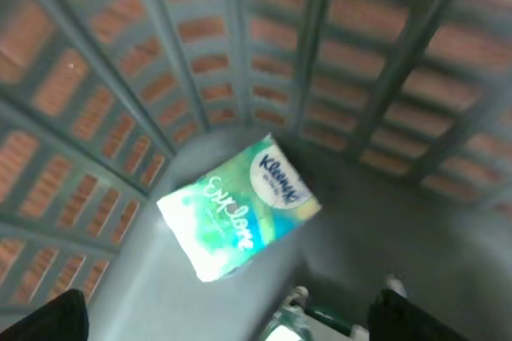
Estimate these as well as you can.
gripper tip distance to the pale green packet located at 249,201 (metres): 0.10
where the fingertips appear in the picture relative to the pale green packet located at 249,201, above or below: below
